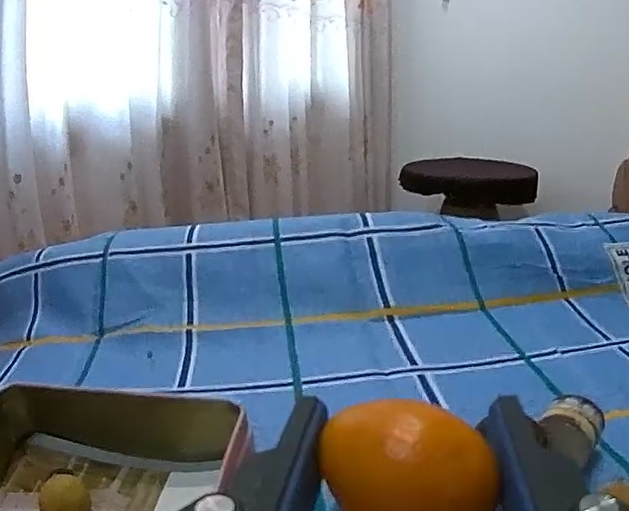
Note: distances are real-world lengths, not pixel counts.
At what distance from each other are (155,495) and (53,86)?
1068mm

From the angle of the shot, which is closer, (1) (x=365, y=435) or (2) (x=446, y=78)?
(1) (x=365, y=435)

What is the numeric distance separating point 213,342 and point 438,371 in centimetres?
16.5

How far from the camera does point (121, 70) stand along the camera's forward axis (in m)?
1.18

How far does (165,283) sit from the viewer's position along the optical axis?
16.33 inches

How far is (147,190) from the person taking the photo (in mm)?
1306

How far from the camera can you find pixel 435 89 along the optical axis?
2.47m

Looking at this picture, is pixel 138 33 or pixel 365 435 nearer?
pixel 365 435

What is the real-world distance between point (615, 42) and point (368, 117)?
1.27 meters

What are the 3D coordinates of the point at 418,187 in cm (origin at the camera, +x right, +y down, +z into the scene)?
(42.7, -28.6, 208.8)

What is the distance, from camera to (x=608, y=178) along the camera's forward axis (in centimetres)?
219.8

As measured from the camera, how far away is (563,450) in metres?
0.21

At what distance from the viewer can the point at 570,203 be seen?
2315 mm

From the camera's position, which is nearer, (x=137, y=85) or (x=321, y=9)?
(x=137, y=85)

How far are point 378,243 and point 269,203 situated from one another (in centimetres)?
139.1

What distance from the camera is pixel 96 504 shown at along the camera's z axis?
0.22 m

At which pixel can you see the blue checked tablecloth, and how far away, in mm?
(338, 312), 398 mm

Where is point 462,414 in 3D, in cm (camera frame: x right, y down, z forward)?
(8.3, 9.1, 27.3)
